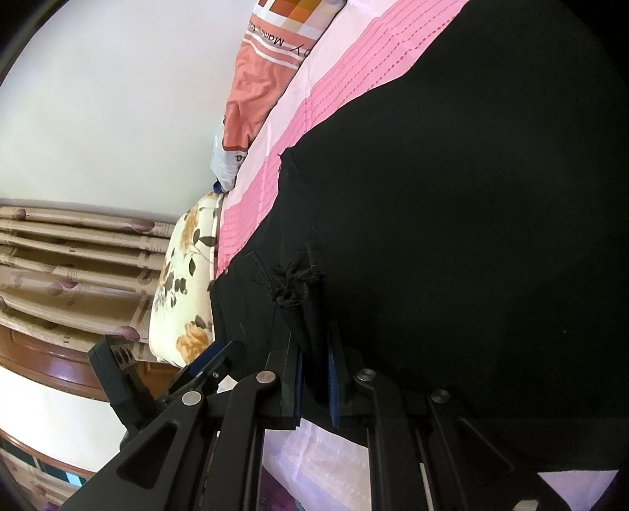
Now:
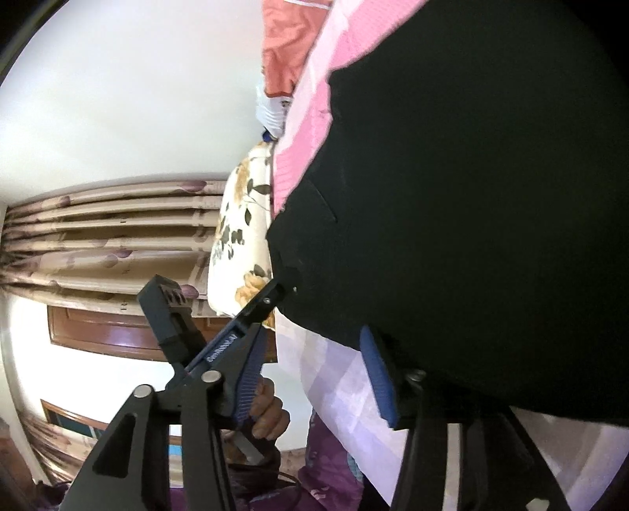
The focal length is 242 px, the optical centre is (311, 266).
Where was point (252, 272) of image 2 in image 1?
[194, 323]
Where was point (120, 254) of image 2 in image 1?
[65, 284]
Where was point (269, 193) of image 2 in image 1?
[214, 245]
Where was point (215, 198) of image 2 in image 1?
[162, 241]
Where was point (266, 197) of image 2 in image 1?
[211, 249]
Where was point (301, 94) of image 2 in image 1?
[255, 153]
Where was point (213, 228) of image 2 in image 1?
[157, 272]
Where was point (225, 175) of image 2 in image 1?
[174, 218]
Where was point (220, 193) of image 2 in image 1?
[167, 237]
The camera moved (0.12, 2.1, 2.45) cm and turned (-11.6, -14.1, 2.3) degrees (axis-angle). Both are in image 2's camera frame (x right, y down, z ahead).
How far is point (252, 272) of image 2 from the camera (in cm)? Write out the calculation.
In image 1: (194, 323)
Lens distortion: too large to triangulate
Estimated depth ≈ 72.1 cm
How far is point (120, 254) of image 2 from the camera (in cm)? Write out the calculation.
In image 1: (65, 284)
Lens distortion: too large to triangulate
Estimated depth ≈ 102.2 cm
